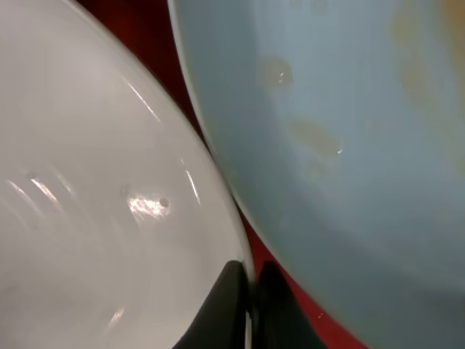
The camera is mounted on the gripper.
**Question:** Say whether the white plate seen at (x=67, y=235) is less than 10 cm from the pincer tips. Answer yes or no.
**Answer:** yes

